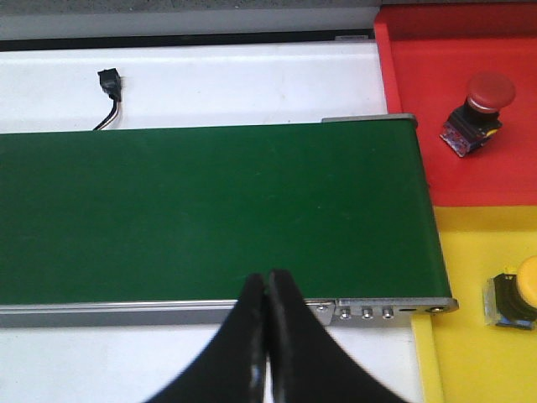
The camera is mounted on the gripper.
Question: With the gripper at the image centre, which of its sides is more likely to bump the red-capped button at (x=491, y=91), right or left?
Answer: Right

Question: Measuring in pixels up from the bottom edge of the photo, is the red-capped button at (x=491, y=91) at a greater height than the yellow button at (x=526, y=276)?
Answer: Yes

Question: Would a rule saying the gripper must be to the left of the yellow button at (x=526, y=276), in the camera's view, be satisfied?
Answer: Yes

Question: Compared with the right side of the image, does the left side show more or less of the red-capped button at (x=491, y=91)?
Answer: Less

